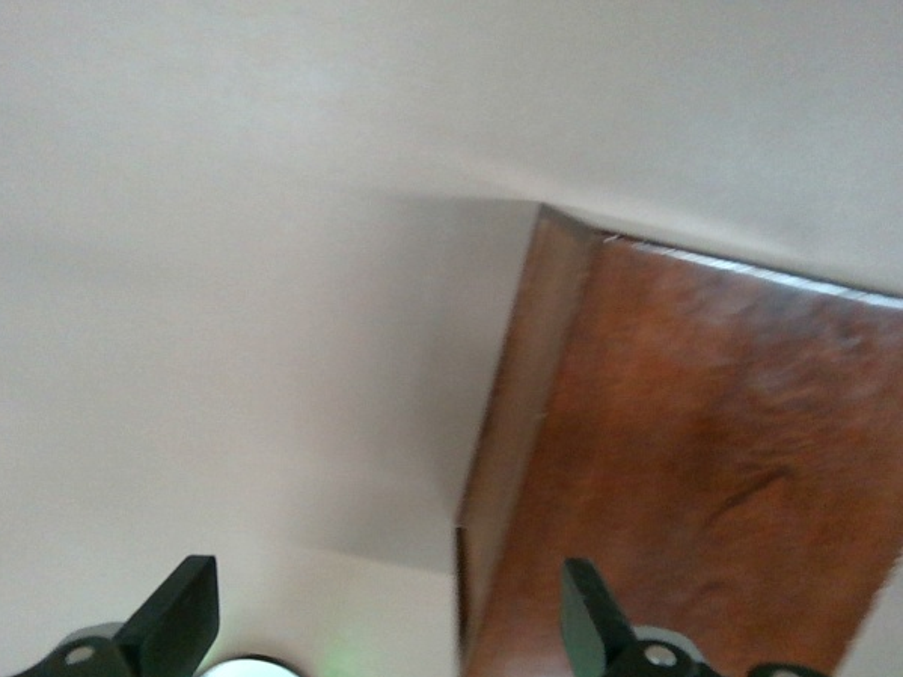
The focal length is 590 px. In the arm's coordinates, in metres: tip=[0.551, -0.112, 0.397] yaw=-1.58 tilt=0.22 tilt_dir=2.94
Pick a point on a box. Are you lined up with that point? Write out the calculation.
Box: at (691, 483)
Going straight down, the gripper lands at: (431, 305)
Offset right in the picture ≈ 0.167 m
Offset up in the picture ≈ -0.071 m
Picture right, in the arm's axes = (cos(yaw), sin(yaw)) = (cos(-1.58), sin(-1.58)) = (-0.009, -1.000)
Picture up, in the arm's axes = (-sin(yaw), cos(yaw)) = (1.000, -0.009)
Move = offset right × picture right + offset up × picture up = 0.167 × (-0.009, -1.000) + (-0.071) × (1.000, -0.009) = (-0.073, -0.166) m
Goal = tip + move = (0.551, -0.112) + (-0.073, -0.166) = (0.478, -0.278) m
Length of the move = √((-0.073)² + (-0.166)²) = 0.181 m
Lined up (within 0.02 m)? 0.181 ≥ 0.02, so no
